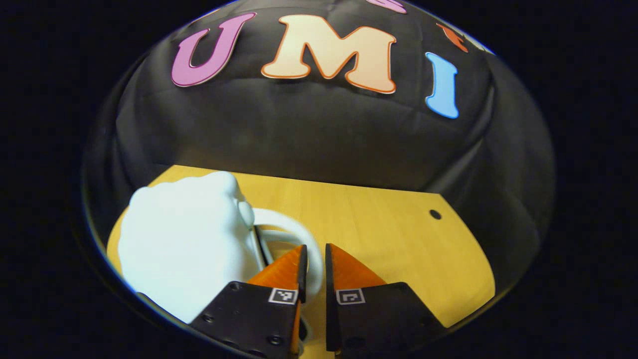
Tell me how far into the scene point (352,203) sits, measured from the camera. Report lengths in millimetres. 431 millimeters
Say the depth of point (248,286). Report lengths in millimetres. 65 millimeters
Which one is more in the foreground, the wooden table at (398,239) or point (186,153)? The wooden table at (398,239)
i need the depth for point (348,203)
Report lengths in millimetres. 429 millimeters
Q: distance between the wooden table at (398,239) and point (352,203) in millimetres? 171 millimeters
